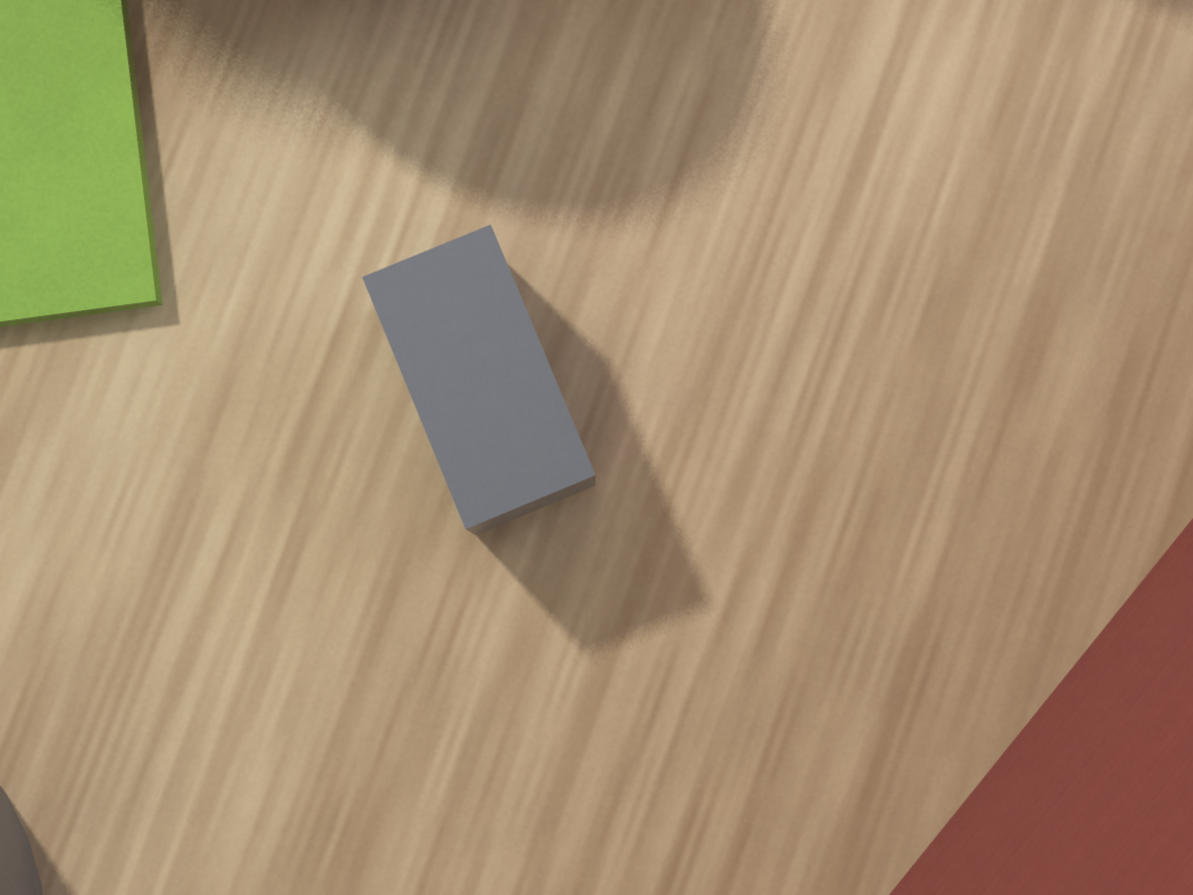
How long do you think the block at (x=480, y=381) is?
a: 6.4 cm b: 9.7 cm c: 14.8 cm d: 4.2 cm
d
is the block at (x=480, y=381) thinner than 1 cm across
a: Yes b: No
b
